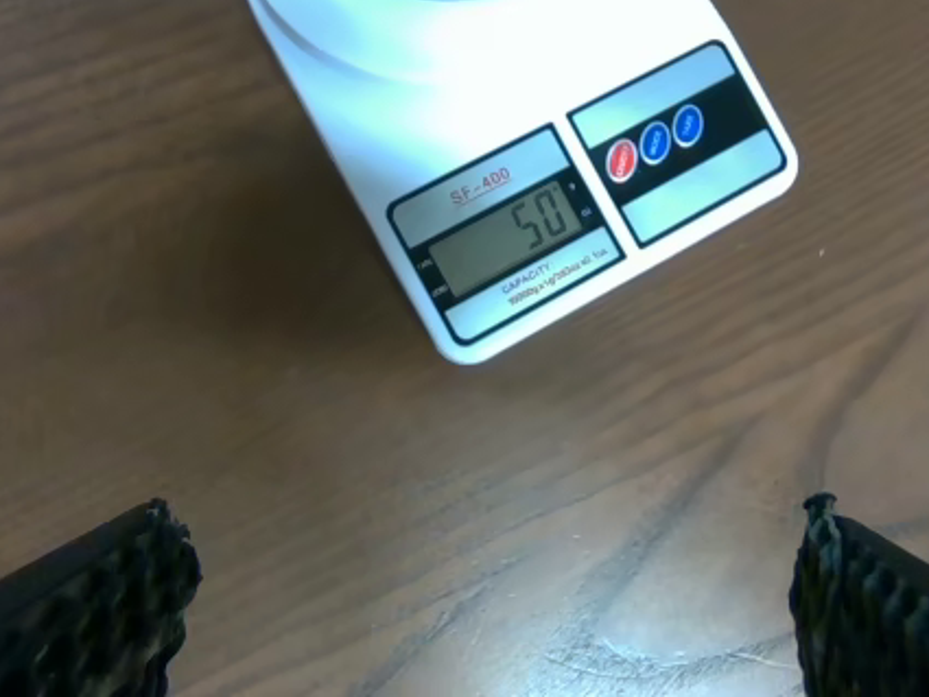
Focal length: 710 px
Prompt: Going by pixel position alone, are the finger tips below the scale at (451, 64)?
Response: Yes.

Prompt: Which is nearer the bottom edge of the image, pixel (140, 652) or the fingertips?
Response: Pixel (140, 652) is nearer the bottom of the image than the fingertips.

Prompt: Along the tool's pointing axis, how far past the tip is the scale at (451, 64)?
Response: Still 18.4 cm.

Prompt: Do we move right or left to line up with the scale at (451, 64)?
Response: For the scale at (451, 64), it's left.

